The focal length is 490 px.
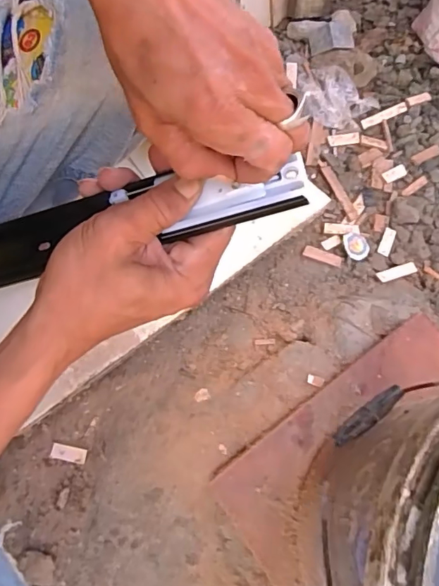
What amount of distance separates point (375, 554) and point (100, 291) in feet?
0.64

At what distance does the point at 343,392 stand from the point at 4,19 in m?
0.50

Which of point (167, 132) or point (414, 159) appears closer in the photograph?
point (167, 132)

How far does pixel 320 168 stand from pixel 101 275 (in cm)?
56.8

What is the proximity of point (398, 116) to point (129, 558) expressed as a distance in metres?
0.72

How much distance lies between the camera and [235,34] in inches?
8.08

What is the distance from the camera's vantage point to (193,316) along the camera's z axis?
2.080 ft

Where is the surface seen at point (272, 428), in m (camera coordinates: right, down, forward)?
(0.055, 0.142, 0.582)

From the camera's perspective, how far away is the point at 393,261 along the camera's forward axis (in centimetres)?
71.3

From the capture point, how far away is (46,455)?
0.60 m

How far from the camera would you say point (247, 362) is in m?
0.62

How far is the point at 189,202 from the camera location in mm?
274

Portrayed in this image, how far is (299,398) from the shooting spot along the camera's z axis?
59.7 cm

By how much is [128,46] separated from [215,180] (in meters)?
0.09

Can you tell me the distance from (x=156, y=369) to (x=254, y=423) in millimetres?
133

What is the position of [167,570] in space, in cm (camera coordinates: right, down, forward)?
(-5.9, 27.9, 55.6)

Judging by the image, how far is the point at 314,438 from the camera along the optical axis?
57.4 cm

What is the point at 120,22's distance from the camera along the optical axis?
20.3 centimetres

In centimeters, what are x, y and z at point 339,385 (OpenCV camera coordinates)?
(13.3, 9.6, 59.1)
